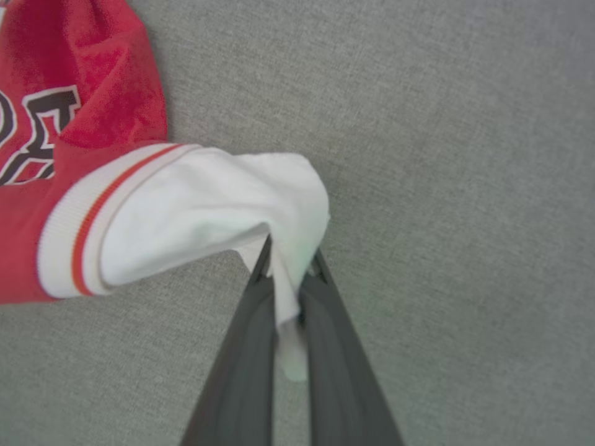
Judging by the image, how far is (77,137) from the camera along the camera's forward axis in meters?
0.121

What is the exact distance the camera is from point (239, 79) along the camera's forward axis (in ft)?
0.476

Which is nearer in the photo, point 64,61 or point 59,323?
point 64,61

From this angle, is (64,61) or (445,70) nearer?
(64,61)

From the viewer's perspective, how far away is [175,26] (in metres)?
0.143

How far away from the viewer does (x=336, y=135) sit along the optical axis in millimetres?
148

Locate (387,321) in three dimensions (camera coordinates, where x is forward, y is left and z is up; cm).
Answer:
(15.4, -4.5, -4.9)

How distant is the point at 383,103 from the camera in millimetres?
149

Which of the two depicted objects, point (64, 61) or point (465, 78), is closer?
point (64, 61)

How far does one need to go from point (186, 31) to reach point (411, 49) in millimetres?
111

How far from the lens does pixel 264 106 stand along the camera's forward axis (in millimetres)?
146

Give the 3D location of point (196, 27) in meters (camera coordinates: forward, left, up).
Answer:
(0.144, 0.050, 0.096)

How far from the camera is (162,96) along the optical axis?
0.141 m

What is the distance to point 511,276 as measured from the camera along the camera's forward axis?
0.510ft

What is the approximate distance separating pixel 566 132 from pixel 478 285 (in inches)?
3.58

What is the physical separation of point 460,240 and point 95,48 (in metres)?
0.191

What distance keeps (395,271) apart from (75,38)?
183 mm

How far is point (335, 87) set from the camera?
147 millimetres

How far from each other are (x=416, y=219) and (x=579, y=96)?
0.357 ft

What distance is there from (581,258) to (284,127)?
0.168m

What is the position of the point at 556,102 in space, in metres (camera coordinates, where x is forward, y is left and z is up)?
(0.154, -0.133, 0.062)
